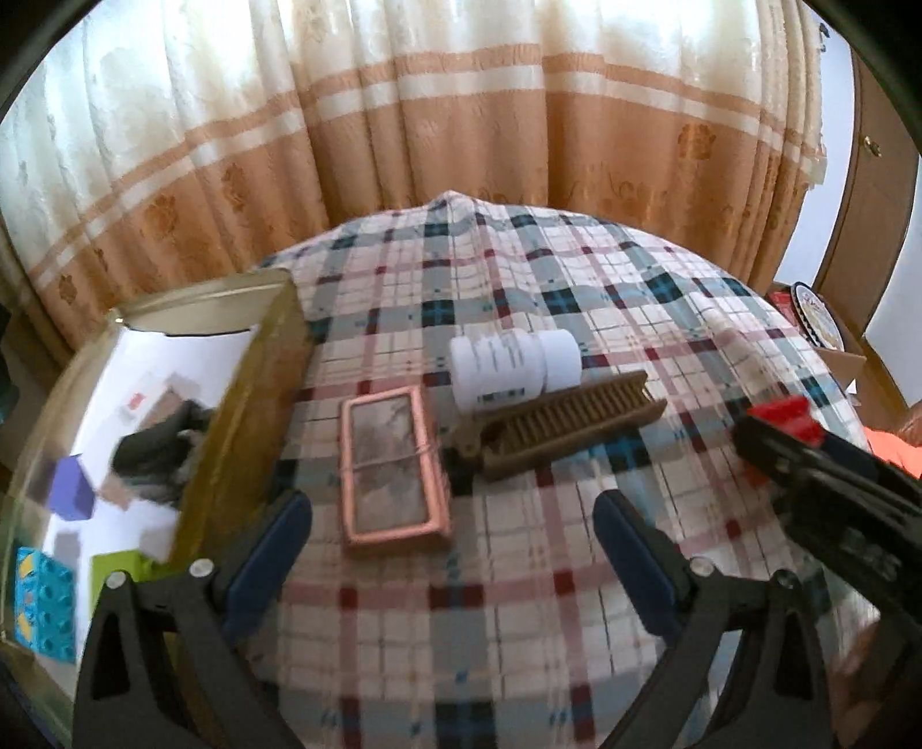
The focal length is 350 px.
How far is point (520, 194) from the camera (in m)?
0.414
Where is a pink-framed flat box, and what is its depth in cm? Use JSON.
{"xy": [390, 468], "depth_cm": 13.4}
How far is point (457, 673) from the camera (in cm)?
9.5
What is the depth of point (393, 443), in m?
0.140
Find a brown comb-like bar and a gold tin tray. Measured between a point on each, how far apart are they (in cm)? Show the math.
Brown comb-like bar: pixel (568, 424), depth ≈ 14.1 cm
Gold tin tray: pixel (253, 397), depth ≈ 13.6 cm
Gap in the image plane ≈ 13.5 cm
Depth gap = 14.1 - 13.6 = 0.5 cm
Straight-line distance = sqrt(gap in the image plane^2 + depth gap^2) = sqrt(13.5^2 + 0.5^2) = 13.5 cm
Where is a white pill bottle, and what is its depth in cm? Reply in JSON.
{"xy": [511, 365], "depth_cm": 14.2}
